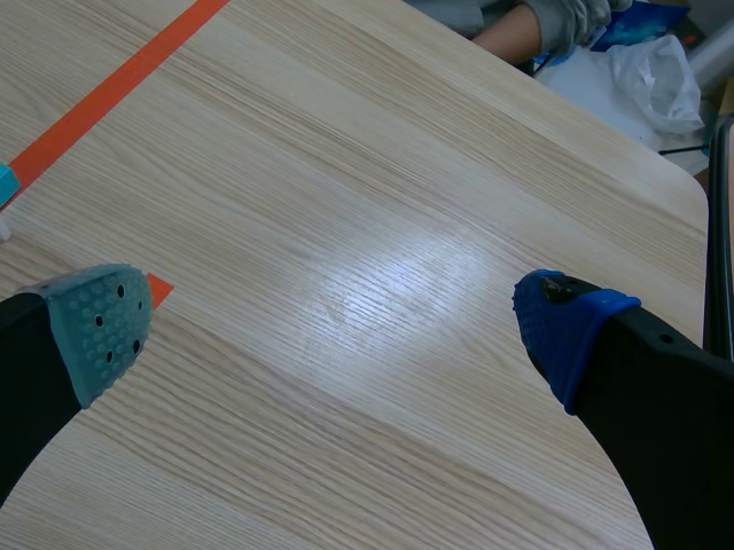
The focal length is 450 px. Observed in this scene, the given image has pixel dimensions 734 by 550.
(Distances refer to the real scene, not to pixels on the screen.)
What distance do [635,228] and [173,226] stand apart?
42.4cm

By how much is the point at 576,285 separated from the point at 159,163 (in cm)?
31.4

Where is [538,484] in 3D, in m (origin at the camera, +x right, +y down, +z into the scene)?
(0.118, 0.151, 0.318)

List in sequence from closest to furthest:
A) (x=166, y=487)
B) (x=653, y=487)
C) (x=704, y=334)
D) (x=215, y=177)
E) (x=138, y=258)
(x=653, y=487) → (x=166, y=487) → (x=138, y=258) → (x=215, y=177) → (x=704, y=334)

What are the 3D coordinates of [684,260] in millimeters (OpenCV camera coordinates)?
(314, -13, 450)

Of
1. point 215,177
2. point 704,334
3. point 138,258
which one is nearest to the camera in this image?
point 138,258

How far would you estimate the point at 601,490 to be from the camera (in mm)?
330

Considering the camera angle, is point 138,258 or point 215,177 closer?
point 138,258

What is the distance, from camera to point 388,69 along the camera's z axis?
427 millimetres

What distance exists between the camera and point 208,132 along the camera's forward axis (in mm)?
345

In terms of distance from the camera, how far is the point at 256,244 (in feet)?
1.061

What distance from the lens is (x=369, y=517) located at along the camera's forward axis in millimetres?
279

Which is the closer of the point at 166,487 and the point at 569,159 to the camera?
the point at 166,487

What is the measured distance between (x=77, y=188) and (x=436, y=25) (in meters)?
0.378

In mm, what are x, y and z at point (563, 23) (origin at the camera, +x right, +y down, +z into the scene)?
(277, -365, 647)

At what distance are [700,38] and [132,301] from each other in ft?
7.793

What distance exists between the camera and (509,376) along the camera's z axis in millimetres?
343

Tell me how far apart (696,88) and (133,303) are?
6.818 feet

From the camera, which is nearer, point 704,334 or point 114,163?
point 114,163

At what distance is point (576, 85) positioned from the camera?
1.665m

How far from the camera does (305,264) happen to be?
32.9 centimetres

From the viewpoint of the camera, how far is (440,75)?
0.446m

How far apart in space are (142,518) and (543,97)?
50.6 cm
